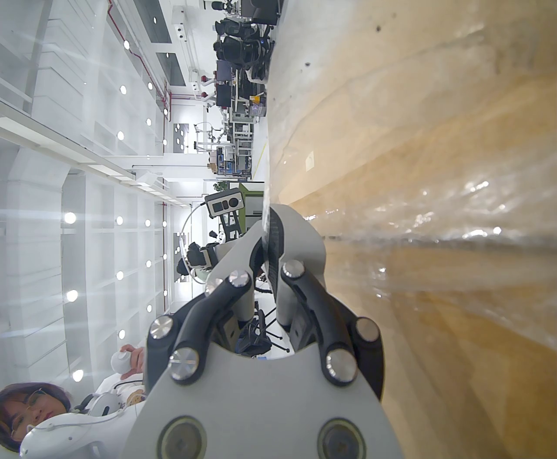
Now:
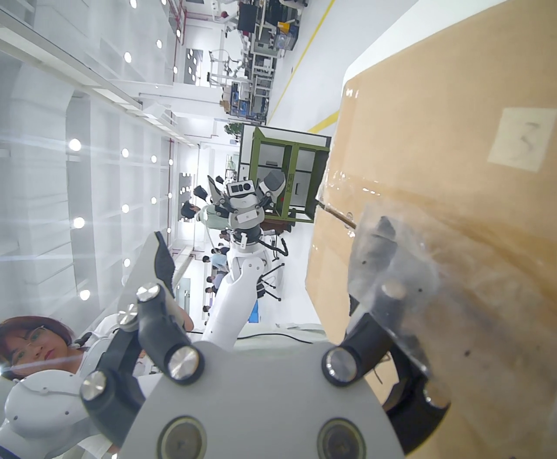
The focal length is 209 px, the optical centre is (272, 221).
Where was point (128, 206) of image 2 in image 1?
[123, 273]
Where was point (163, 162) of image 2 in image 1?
[157, 225]
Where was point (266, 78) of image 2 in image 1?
[247, 140]
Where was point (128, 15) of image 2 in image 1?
[118, 100]
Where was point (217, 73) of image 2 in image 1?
[202, 141]
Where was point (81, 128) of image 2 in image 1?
[76, 202]
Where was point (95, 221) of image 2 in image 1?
[88, 291]
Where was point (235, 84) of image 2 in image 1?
[219, 148]
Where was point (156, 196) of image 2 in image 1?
[151, 259]
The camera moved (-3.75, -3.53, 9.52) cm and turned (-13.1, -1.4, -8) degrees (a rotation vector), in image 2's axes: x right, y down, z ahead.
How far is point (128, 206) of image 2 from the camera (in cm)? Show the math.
Same point in image 1: (123, 273)
Lens distortion: small
Without the rotation = (123, 273) rotated by (13.1, 1.4, 8) degrees = (131, 204)
Shift in x = 131 - 128 = 3 px, too small to triangulate
Estimated depth ≈ 496.2 cm
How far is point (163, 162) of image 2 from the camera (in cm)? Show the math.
Same point in image 1: (157, 225)
Lens distortion: small
Without the rotation = (157, 225) rotated by (13.1, 1.4, 8) degrees = (164, 161)
Shift in x = 164 - 163 = 1 px, too small to triangulate
Estimated depth ≈ 620.9 cm
